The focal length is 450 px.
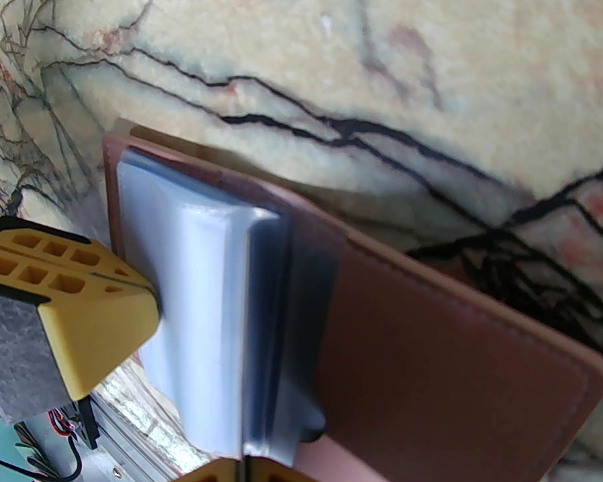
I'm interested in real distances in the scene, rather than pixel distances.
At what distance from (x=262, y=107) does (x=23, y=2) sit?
17.7 cm

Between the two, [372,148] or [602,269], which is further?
[372,148]

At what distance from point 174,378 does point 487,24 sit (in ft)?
0.458

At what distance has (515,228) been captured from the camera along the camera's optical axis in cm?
7.6

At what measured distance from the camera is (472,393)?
2.93 inches

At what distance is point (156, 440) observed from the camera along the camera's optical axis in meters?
0.219

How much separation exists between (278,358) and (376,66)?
0.236ft

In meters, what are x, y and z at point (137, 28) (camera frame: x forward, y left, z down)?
(0.123, 0.050, -0.067)

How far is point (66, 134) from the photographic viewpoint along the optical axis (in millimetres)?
176

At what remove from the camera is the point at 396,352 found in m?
0.085

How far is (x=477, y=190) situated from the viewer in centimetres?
7.9

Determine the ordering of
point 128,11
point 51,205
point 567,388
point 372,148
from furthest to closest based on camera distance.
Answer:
point 51,205 > point 128,11 > point 372,148 > point 567,388

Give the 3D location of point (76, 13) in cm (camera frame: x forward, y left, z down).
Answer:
(14.5, 8.7, -9.0)

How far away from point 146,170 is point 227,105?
0.108 ft

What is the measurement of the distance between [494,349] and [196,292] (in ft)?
0.259

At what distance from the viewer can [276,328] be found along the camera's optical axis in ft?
0.353

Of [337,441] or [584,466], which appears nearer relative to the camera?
[584,466]

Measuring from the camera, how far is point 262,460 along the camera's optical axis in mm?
84

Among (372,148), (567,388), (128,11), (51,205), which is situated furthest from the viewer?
(51,205)

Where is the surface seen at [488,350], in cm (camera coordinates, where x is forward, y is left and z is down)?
(7.1, -3.3, 1.9)

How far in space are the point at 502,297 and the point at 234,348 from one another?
6.9 centimetres

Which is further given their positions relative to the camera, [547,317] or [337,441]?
[337,441]

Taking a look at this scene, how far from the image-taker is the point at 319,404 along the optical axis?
4.10 inches
